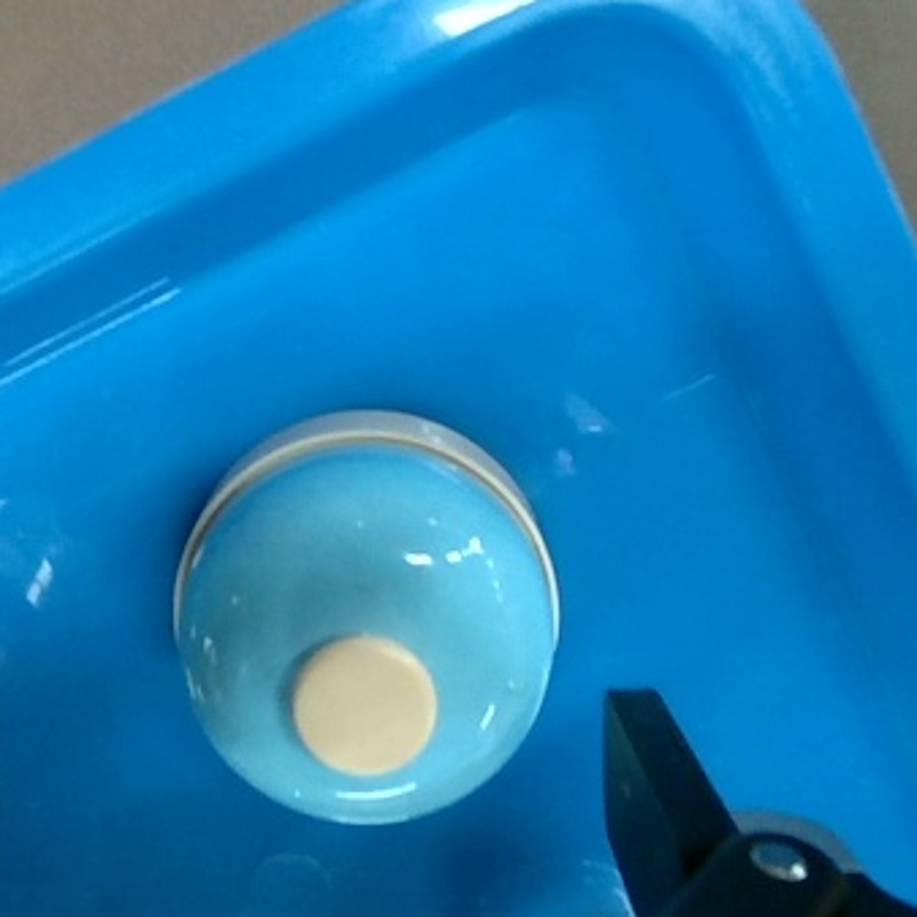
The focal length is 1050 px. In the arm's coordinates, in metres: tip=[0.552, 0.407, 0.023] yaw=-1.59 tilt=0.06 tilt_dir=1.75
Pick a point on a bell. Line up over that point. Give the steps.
Bell: pixel (364, 611)
Spot straight below the gripper: (294, 712)
Gap right in the picture: about 0.012 m
Gap up in the picture: about 0.021 m
Picture right, in the arm's axes = (cos(yaw), sin(yaw)) = (cos(-1.59), sin(-1.59)) = (-0.019, -1.000)
Picture up, in the arm's axes = (-sin(yaw), cos(yaw)) = (1.000, -0.019)
Move = gap right * picture right + gap up * picture up = 0.012 * (-0.019, -1.000) + 0.021 * (1.000, -0.019) = (0.021, -0.012) m
Target = tip + move = (0.552, 0.407) + (0.021, -0.012) = (0.573, 0.395) m
Length of the move = sqrt(0.021^2 + (-0.012)^2) = 0.024 m
Lined up before moving (within 0.02 m)? 0.024 >= 0.02, so no
